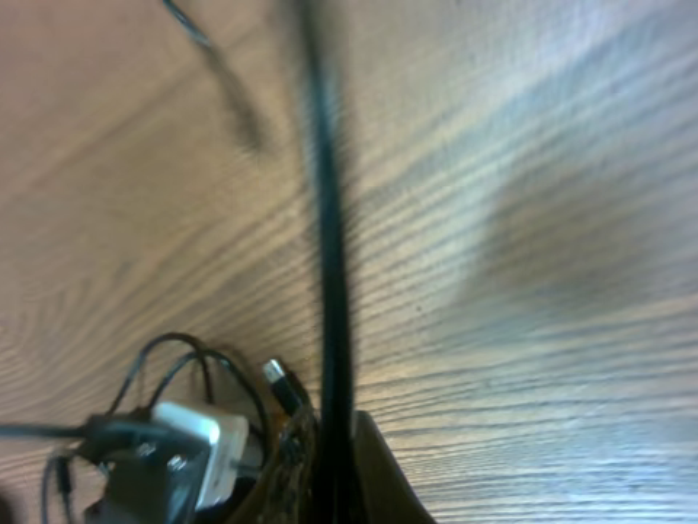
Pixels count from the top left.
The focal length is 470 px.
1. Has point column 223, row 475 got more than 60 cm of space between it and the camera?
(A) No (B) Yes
A
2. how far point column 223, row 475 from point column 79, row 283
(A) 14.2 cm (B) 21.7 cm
B
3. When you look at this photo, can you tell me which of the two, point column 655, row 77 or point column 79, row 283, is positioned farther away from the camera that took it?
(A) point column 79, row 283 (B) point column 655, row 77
A
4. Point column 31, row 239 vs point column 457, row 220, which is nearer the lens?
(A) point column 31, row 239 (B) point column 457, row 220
B
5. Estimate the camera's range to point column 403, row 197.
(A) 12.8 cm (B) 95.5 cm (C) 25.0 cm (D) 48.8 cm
C
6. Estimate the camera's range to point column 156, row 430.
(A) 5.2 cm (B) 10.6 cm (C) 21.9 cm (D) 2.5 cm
C
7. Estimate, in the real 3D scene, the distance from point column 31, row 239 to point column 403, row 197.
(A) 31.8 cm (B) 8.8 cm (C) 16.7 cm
A
